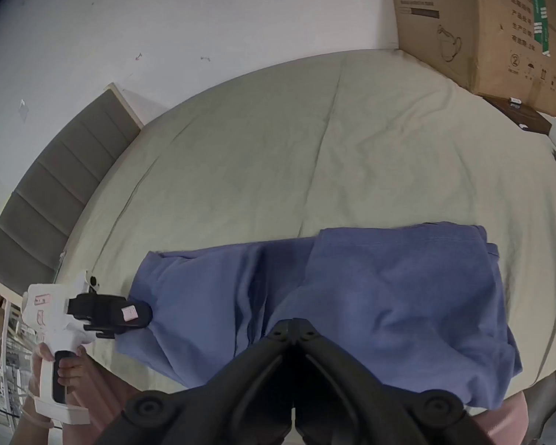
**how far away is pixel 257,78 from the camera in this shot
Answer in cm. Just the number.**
71.0

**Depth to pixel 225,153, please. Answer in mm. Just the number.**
393

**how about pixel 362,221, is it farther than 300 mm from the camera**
No.

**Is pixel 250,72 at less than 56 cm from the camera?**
No.

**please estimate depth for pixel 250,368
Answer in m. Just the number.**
0.060

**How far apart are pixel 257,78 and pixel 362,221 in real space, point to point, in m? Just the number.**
0.777

